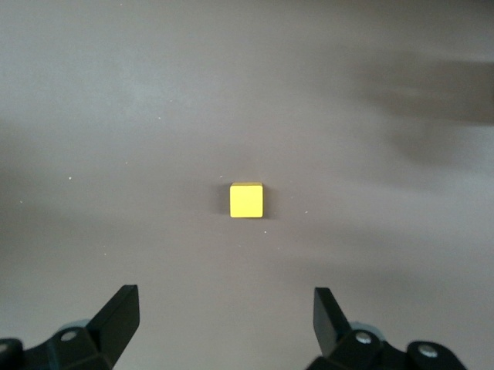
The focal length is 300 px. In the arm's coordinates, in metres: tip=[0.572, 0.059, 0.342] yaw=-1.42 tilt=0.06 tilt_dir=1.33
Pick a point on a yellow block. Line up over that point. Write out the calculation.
Yellow block: at (245, 194)
Going straight down, the gripper lands at: (251, 206)
Offset right in the image ~ -0.008 m
Offset up in the image ~ 0.018 m
Image right, in the arm's axes = (cos(yaw), sin(yaw)) = (cos(-1.42), sin(-1.42)) = (0.150, -0.989)
Image up, in the arm's axes = (-sin(yaw), cos(yaw)) = (0.989, 0.150)
Move = offset right * image right + offset up * image up = -0.008 * (0.150, -0.989) + 0.018 * (0.989, 0.150) = (0.017, 0.011) m
Target = tip + move = (0.572, 0.059) + (0.017, 0.011) = (0.589, 0.070) m
Length of the move = sqrt(0.017**2 + 0.011**2) = 0.02025 m
Already lined up (within 0.02 m)? 0.02025 >= 0.02, so no
